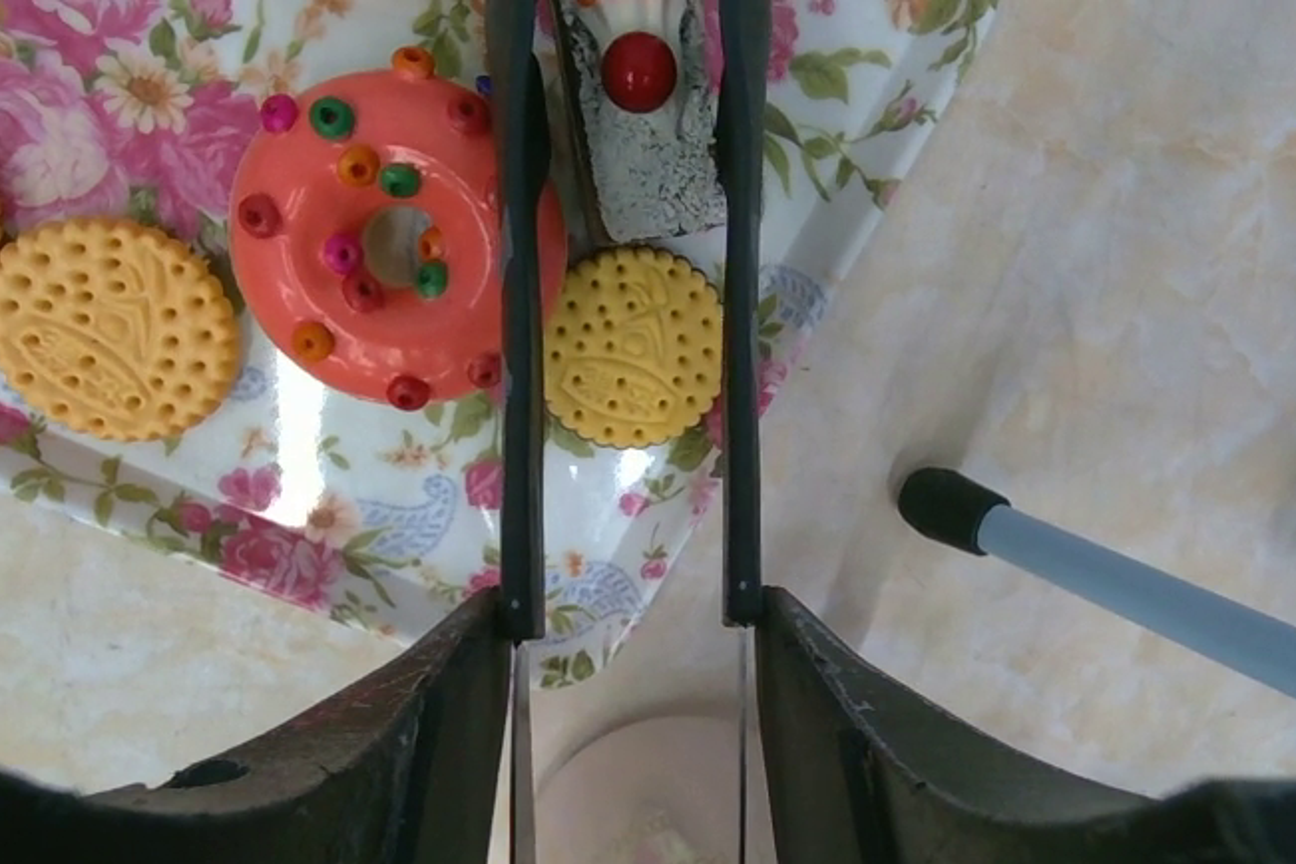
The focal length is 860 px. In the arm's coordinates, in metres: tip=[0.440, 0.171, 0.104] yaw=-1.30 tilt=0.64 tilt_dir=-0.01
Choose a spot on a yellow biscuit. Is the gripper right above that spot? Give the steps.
Yellow biscuit: at (108, 313)
Spot straight below the gripper: (579, 486)
Gap right in the image ≈ -0.099 m
Gap up in the image ≈ 0.046 m
Image right, in the arm's axes = (cos(yaw), sin(yaw)) = (cos(-1.30), sin(-1.30)) = (0.267, -0.964)
Image up, in the arm's axes = (-sin(yaw), cos(yaw)) = (0.964, 0.267)
Move = gap right × image right + gap up × image up = -0.099 × (0.267, -0.964) + 0.046 × (0.964, 0.267) = (0.018, 0.108) m
Goal = tip + move = (0.440, 0.171) + (0.018, 0.108) = (0.458, 0.279) m
Distance to move = √(0.018² + 0.108²) = 0.109 m
Lined up (within 0.02 m)? 0.109 ≥ 0.02, so no
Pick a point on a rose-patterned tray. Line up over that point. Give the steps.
Rose-patterned tray: at (325, 492)
Spot straight below the gripper: (579, 486)
Gap right in the image ≈ -0.062 m
Gap up in the image ≈ 0.002 m
Image right, in the arm's axes = (cos(yaw), sin(yaw)) = (cos(-1.30), sin(-1.30)) = (0.267, -0.964)
Image up, in the arm's axes = (-sin(yaw), cos(yaw)) = (0.964, 0.267)
Move = gap right × image right + gap up × image up = -0.062 × (0.267, -0.964) + 0.002 × (0.964, 0.267) = (-0.015, 0.060) m
Goal = tip + move = (0.440, 0.171) + (-0.015, 0.060) = (0.425, 0.231) m
Distance to move = √((-0.015)² + 0.060²) = 0.062 m
Lined up before moving (within 0.02 m)? 0.062 ≥ 0.02, so no
